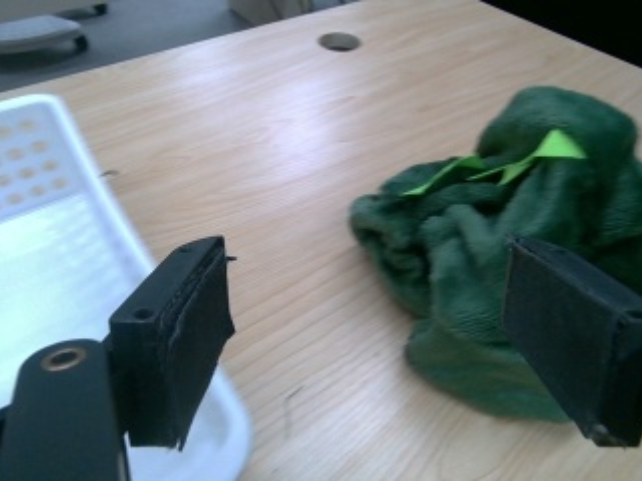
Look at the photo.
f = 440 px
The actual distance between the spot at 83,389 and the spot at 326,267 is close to 22.3 cm.
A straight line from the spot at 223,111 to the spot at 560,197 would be 30.3 cm long.
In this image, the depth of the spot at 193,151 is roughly 35.3 cm.
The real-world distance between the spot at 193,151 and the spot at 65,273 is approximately 13.8 cm.
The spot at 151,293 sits 7.6 cm from the camera.
